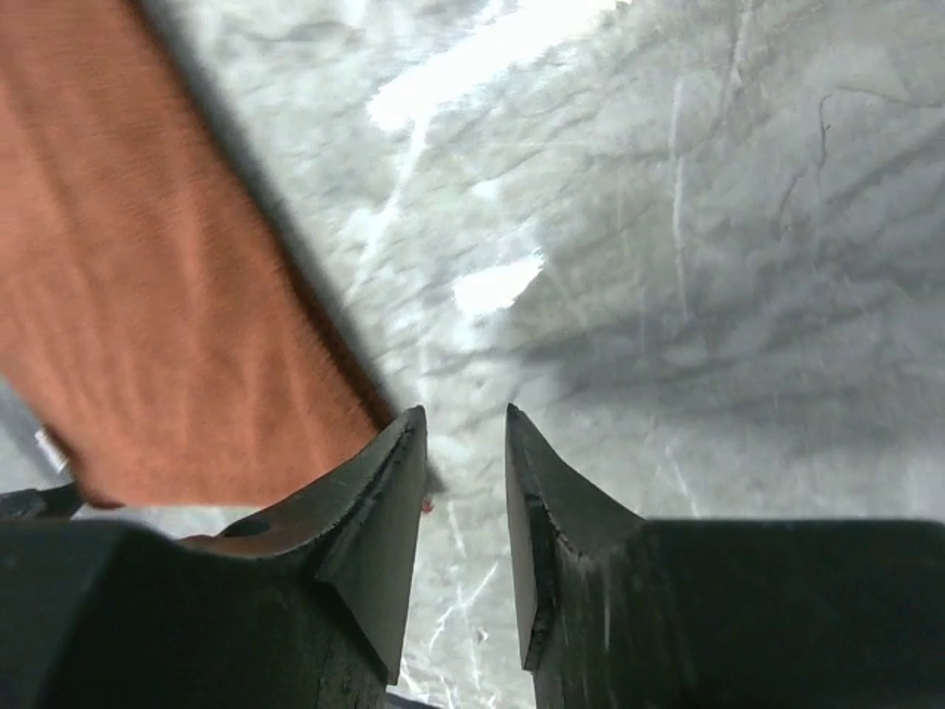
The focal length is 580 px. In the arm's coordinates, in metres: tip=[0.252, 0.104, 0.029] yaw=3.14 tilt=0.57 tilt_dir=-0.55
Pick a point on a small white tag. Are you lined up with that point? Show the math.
Small white tag: at (56, 458)
Where the gripper would land: (502, 379)
Offset right in the picture ~ -0.315 m
Offset up in the picture ~ -0.166 m
Picture right, in the arm's axes = (cos(yaw), sin(yaw)) = (cos(3.14), sin(3.14)) = (-1.000, 0.002)
Picture up, in the arm's axes = (-sin(yaw), cos(yaw)) = (-0.002, -1.000)
Move = offset right * picture right + offset up * picture up = -0.315 * (-1.000, 0.002) + (-0.166) * (-0.002, -1.000) = (0.315, 0.165) m
New position = tip + move = (0.252, 0.104) + (0.315, 0.165) = (0.567, 0.269) m
Distance to move = sqrt(0.315**2 + 0.165**2) = 0.356 m
Lined up (within 0.02 m)? 0.356 >= 0.02, so no
